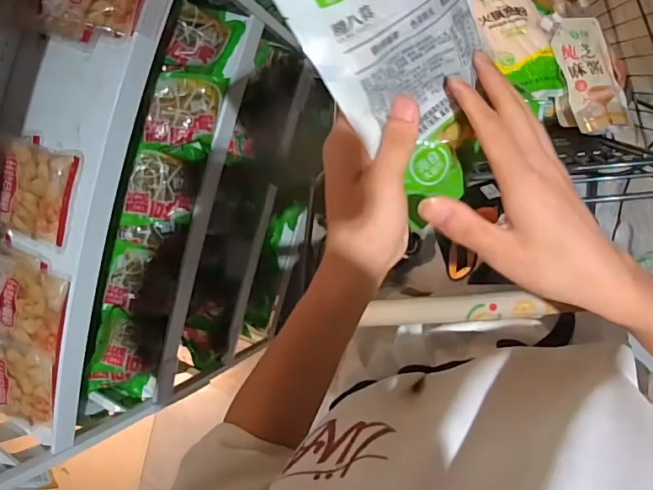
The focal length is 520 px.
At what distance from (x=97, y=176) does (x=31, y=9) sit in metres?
0.26

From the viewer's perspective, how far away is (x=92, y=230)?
650mm

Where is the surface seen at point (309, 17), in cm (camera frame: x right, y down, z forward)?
(-0.9, -12.0, 25.5)

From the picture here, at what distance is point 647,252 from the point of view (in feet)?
3.92

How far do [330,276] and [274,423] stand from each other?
13.5cm

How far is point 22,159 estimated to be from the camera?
0.63 metres

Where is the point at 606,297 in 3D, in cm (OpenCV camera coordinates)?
(17.0, 3.3, 28.1)

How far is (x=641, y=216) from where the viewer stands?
1.24 m

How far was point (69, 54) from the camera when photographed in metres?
0.65

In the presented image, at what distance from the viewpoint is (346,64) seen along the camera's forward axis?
0.27 meters

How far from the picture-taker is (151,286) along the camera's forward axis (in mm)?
902

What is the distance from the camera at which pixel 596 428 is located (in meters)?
0.25

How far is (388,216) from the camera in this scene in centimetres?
29.6

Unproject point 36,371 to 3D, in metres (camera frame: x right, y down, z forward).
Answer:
(-0.443, 0.197, 0.685)
